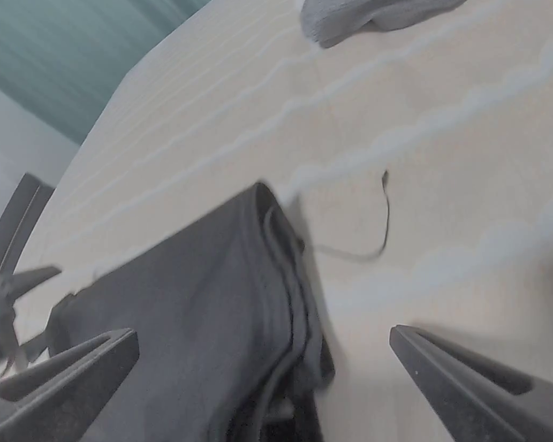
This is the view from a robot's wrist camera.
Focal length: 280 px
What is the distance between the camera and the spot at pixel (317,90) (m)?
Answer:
roughly 0.208 m
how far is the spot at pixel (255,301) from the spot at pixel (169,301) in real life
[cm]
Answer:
roughly 6.6 cm
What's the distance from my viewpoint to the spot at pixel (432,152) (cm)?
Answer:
roughly 13.2 cm
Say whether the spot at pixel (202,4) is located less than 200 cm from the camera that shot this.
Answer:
yes
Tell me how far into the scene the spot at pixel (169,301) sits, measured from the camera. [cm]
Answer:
roughly 16.7 cm
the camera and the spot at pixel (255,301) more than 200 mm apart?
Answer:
no
